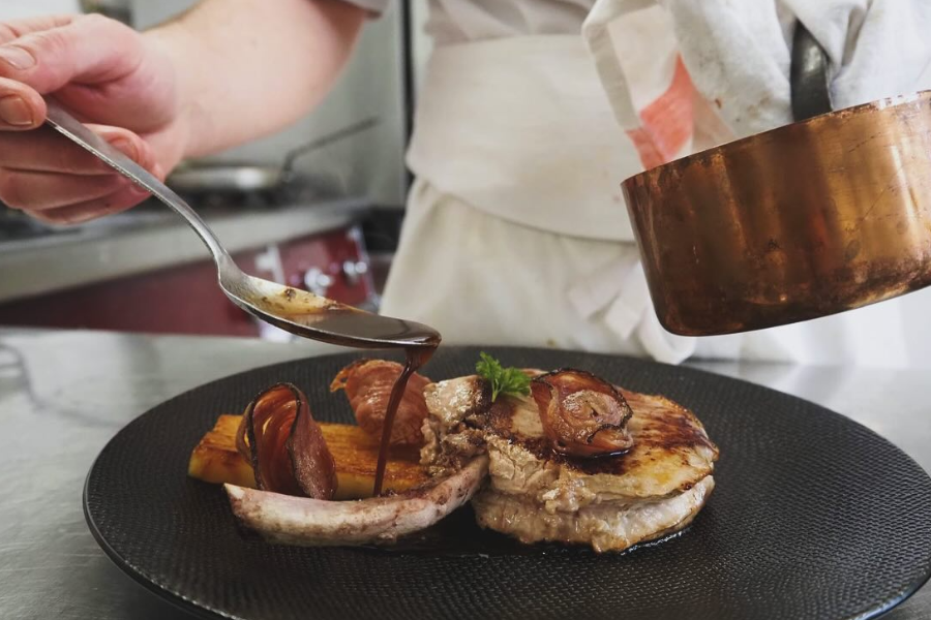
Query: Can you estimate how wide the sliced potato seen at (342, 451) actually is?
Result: 0.027 m
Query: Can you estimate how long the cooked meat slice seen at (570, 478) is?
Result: 0.098 m
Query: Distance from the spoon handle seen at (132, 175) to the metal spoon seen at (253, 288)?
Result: 0.063 m
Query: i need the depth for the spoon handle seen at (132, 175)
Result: 0.452 m
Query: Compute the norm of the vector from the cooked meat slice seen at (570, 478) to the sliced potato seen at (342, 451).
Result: 0.090 m
